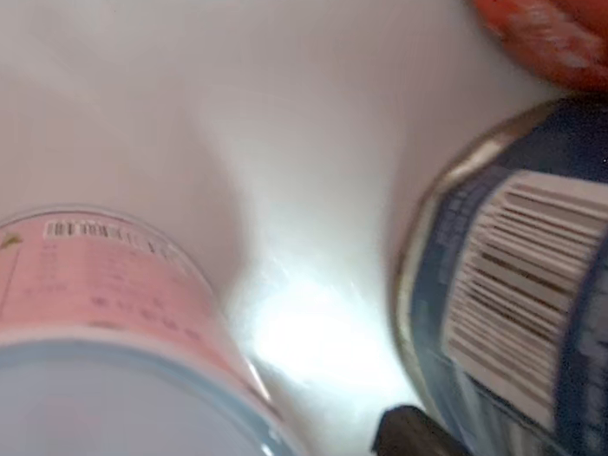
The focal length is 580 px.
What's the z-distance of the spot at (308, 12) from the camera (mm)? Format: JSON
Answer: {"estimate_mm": 129}
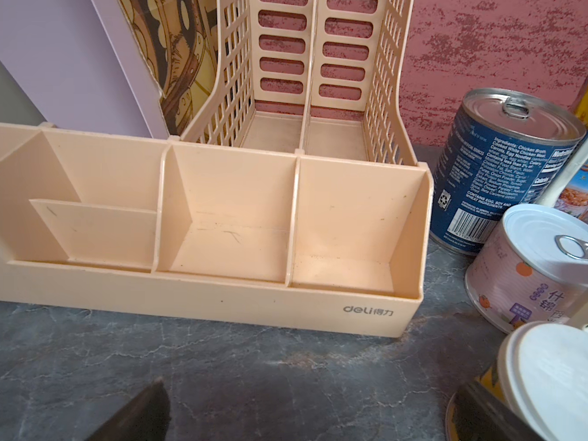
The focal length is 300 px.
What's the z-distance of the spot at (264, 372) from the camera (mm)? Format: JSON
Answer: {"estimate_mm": 189}
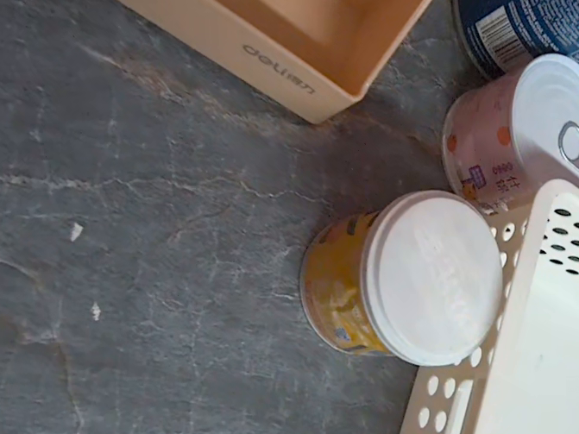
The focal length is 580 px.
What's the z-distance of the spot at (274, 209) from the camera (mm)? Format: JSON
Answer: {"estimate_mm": 287}
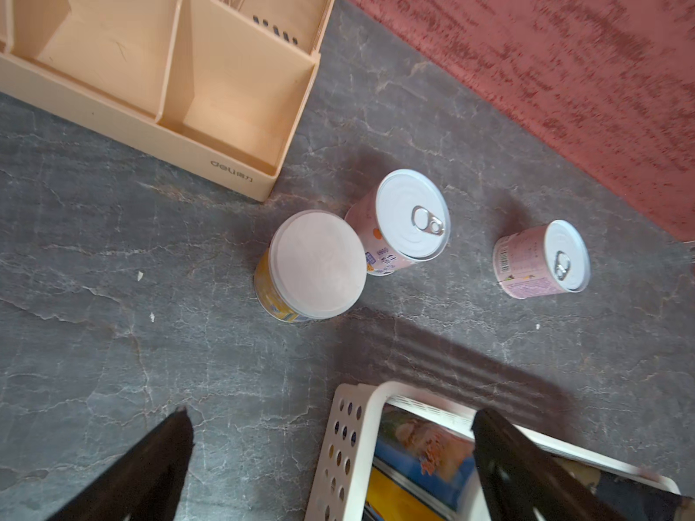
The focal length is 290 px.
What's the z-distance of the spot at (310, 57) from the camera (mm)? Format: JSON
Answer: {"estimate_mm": 189}
